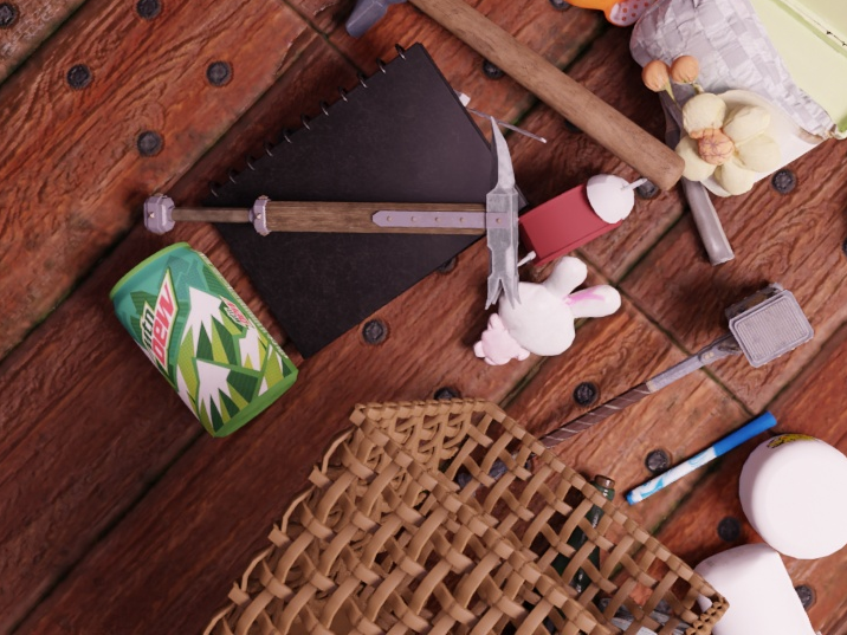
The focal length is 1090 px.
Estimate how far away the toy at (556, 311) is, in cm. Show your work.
Opposite edges: (474, 354), (587, 266)
Actual size across the view ~ 11.8 cm
Apparent size = sqrt((587 - 474)**2 + (354 - 266)**2) = 143 px
Depth = focal length * actual size / apparent size = 1090 * 11.8 / 143 = 89.9 cm
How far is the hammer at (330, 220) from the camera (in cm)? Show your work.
Opposite edges: (147, 230), (509, 147)
Actual size across the view ~ 29.8 cm
Apparent size = sqrt((509 - 147)**2 + (230 - 147)**2) = 371 px
Depth = focal length * actual size / apparent size = 1090 * 29.8 / 371 = 87.6 cm
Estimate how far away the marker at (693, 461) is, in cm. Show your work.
Opposite edges: (626, 500), (773, 416)
Actual size across the view ~ 14.3 cm
Apparent size = sqrt((773 - 626)**2 + (500 - 416)**2) = 169 px
Depth = focal length * actual size / apparent size = 1090 * 14.3 / 169 = 92.2 cm
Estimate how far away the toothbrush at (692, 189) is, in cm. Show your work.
Opposite edges: (662, 93), (722, 263)
Actual size across the view ~ 15.5 cm
Apparent size = sqrt((722 - 662)**2 + (263 - 93)**2) = 180 px
Depth = focal length * actual size / apparent size = 1090 * 15.5 / 180 = 93.9 cm
